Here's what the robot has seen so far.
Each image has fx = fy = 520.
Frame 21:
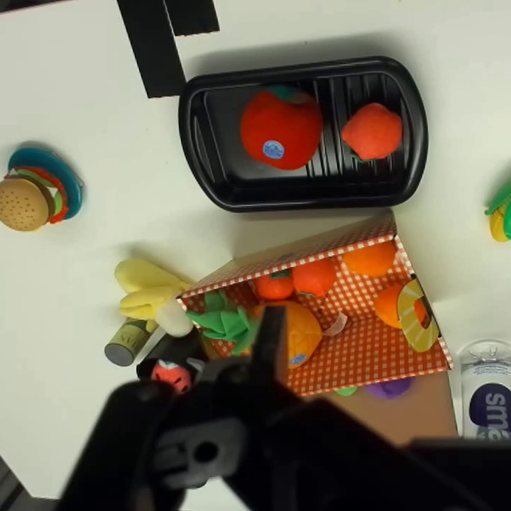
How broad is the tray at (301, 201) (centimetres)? 15.1
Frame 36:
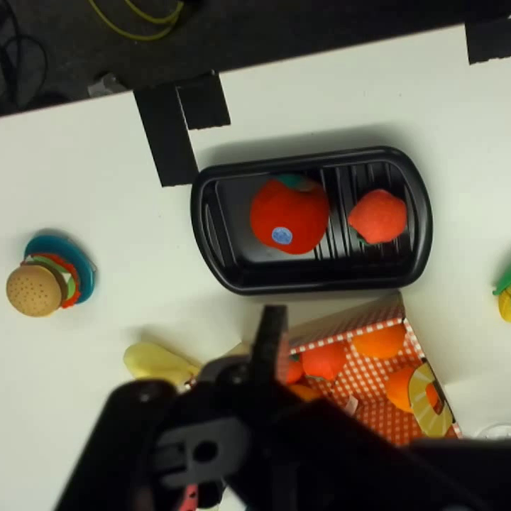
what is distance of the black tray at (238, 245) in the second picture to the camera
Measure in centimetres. 60.9
